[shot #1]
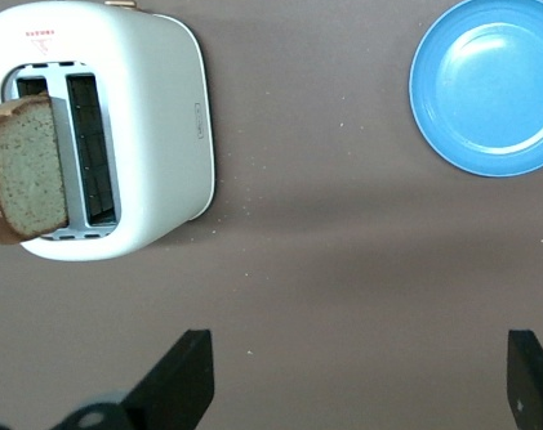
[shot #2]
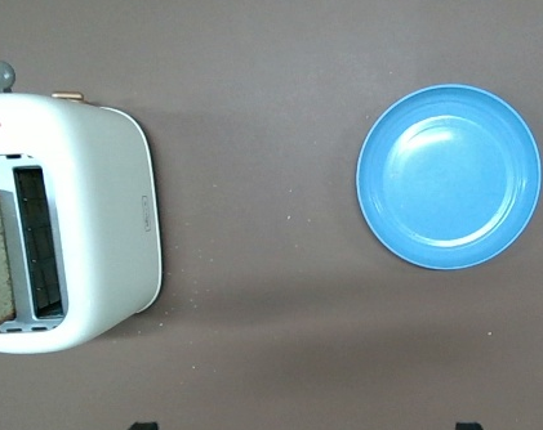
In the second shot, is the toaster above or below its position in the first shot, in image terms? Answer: below
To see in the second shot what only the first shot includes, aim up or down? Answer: down
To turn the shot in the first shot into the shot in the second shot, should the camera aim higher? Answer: yes
